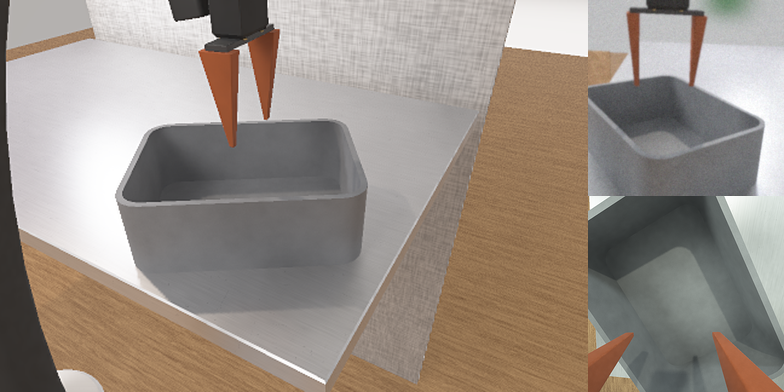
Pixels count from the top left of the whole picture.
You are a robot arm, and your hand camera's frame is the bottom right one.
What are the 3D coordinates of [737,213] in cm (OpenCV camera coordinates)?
(7.9, -12.3, 20.8)

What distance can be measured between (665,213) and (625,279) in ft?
0.41

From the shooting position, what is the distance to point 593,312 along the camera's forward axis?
156mm

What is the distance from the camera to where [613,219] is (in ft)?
0.50

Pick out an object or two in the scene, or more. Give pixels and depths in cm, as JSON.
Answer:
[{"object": "bin", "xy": [677, 290], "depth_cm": 23.2}]

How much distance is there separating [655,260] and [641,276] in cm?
3.6

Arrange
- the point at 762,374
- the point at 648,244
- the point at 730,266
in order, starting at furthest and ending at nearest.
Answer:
the point at 648,244 > the point at 730,266 > the point at 762,374

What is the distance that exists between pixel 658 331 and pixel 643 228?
0.18 metres

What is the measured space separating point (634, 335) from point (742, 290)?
0.571 feet

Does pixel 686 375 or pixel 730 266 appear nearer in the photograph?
pixel 730 266

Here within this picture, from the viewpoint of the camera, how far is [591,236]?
16.2 centimetres

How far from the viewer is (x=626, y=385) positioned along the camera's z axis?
54.33 inches

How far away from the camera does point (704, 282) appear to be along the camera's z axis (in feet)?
0.75

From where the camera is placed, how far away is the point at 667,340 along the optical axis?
0.25 meters

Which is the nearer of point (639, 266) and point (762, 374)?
point (762, 374)

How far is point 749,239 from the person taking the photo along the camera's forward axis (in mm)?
215

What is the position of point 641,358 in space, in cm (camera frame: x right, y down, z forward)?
(-6.4, 9.4, 19.7)

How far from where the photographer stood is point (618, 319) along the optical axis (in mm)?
189
